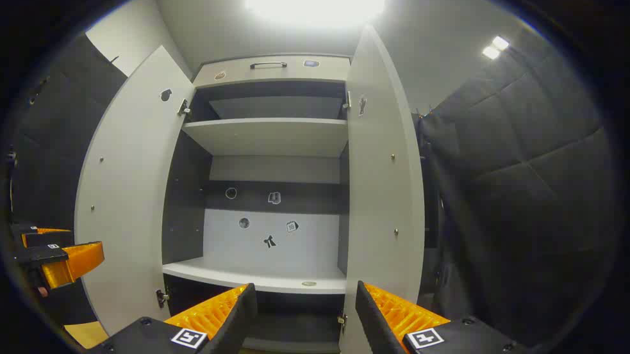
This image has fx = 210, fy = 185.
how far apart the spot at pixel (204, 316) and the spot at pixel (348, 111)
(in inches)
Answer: 21.3
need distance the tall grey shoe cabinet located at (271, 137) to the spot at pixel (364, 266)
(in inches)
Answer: 18.8
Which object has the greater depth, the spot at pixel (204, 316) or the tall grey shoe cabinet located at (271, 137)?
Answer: tall grey shoe cabinet located at (271, 137)
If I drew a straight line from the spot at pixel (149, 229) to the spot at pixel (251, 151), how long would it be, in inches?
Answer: 17.9
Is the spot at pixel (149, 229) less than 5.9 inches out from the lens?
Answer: no
